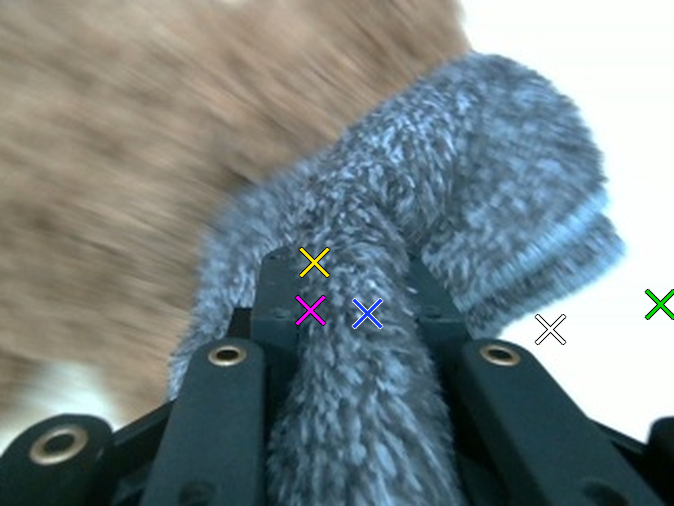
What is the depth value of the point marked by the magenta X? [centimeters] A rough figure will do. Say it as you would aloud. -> Eight centimetres
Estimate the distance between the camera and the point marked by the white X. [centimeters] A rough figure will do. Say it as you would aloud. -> Twenty-one centimetres
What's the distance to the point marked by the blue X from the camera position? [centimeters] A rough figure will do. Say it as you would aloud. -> Eight centimetres
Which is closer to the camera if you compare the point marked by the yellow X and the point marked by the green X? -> The point marked by the yellow X
